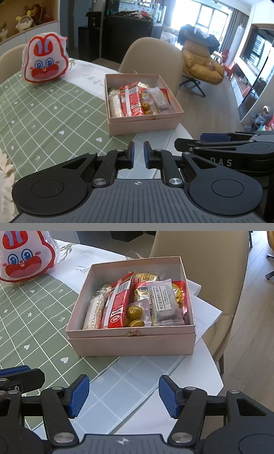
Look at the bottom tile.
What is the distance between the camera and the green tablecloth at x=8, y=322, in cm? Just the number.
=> 44.3
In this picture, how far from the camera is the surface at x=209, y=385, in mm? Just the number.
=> 286
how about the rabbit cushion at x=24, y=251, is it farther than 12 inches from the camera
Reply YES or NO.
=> YES
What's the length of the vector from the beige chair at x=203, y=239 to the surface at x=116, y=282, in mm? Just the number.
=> 407
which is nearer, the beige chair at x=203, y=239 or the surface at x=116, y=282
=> surface at x=116, y=282
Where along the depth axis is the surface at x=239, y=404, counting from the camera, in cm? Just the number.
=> 8.1
